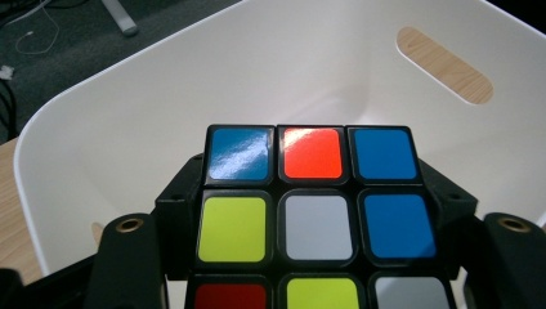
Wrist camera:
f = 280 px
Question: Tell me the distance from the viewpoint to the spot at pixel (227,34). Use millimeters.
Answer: I'd estimate 178 millimeters.

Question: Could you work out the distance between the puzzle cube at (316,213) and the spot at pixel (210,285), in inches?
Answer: ~1.2 inches

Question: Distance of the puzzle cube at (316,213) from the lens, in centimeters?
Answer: Somewhere near 7.4 centimeters.

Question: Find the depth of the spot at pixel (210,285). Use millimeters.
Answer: Close to 66 millimeters.

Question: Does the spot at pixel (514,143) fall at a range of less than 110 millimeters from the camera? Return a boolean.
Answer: false

